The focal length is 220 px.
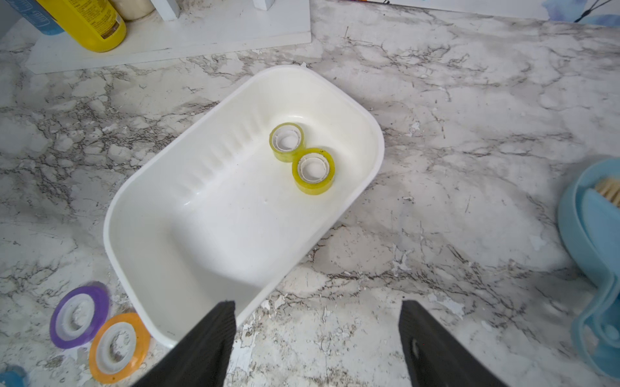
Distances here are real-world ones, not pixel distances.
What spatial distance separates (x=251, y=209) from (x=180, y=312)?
4.19 inches

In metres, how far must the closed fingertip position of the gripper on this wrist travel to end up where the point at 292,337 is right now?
0.135

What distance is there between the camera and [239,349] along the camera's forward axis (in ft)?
0.674

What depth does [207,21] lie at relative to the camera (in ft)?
1.113

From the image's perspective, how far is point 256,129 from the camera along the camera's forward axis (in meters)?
0.261

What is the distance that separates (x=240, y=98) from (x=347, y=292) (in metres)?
0.213

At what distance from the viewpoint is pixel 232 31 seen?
1.074 ft

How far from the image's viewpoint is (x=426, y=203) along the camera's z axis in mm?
235

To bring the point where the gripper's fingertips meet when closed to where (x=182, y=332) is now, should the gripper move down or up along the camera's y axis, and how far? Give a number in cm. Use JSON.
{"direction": "down", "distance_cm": 4.8}

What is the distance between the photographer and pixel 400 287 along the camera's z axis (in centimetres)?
21.1

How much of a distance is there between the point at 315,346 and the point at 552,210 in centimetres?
27.0

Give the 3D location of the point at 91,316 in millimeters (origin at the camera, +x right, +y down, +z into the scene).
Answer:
(-230, 121, 226)

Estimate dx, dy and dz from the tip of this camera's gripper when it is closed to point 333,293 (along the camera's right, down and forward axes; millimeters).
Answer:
(21, 43, 118)

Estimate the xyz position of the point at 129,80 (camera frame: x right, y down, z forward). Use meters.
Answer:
(-0.278, -0.159, 0.331)

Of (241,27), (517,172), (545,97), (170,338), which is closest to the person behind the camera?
(170,338)

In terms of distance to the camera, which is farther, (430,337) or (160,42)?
(160,42)

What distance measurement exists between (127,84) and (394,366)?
18.89 inches

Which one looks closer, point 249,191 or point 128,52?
point 249,191

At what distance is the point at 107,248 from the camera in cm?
17.7

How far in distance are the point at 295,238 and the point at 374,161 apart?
10.7 cm

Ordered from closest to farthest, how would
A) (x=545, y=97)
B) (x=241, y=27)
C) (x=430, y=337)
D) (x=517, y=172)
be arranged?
(x=430, y=337) < (x=517, y=172) < (x=545, y=97) < (x=241, y=27)

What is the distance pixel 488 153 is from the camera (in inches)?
9.78

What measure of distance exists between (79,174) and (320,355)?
14.20 inches

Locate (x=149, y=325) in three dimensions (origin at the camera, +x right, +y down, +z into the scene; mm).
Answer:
(-115, 89, 154)

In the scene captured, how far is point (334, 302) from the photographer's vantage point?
0.211 metres

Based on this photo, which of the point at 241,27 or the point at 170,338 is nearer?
the point at 170,338

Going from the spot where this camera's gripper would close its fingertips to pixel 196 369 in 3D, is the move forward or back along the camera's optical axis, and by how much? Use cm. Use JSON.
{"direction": "back", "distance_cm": 2.8}
